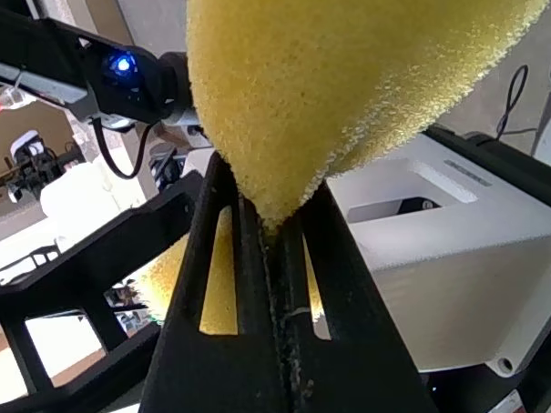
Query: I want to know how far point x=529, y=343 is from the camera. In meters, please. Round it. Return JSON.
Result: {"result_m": 0.45}
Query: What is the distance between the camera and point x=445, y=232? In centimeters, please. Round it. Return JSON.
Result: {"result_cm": 36}
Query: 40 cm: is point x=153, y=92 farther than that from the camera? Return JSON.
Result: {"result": true}
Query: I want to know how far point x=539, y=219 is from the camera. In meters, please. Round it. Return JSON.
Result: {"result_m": 0.41}
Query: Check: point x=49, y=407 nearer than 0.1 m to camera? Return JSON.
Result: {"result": false}
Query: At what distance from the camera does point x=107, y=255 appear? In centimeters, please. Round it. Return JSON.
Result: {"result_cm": 32}
